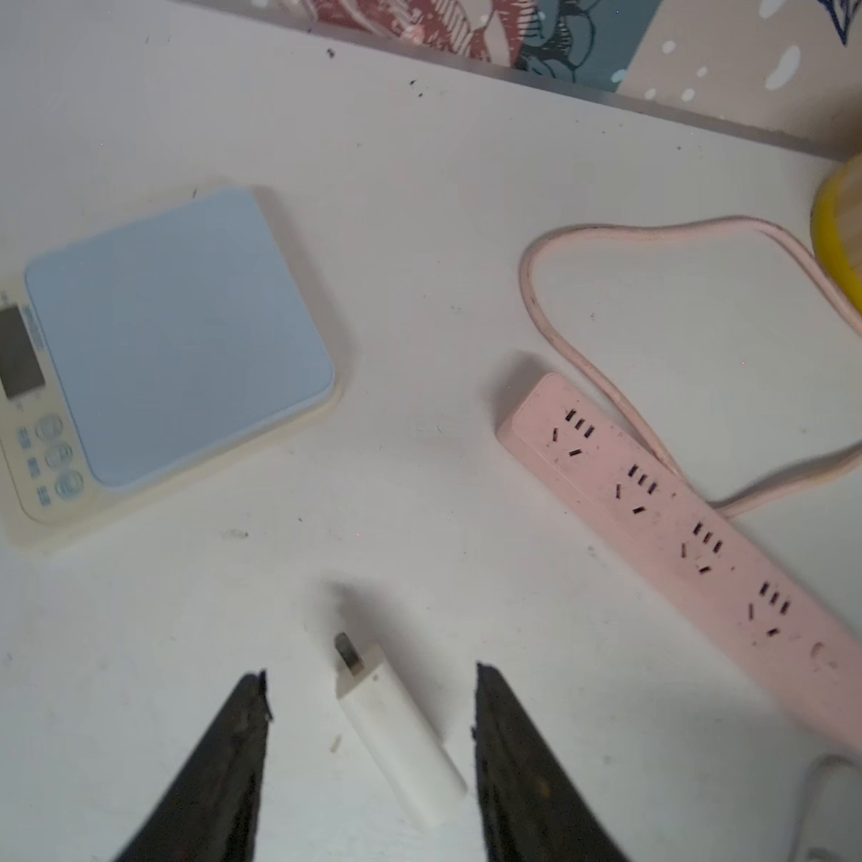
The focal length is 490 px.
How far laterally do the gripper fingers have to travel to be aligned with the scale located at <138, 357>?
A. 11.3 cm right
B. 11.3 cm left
B
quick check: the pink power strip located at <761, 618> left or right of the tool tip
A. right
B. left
A
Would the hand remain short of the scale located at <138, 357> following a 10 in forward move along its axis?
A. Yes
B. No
B
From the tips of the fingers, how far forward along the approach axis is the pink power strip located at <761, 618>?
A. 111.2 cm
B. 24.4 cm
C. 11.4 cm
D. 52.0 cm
C
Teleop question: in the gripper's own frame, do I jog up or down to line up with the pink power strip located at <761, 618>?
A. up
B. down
B
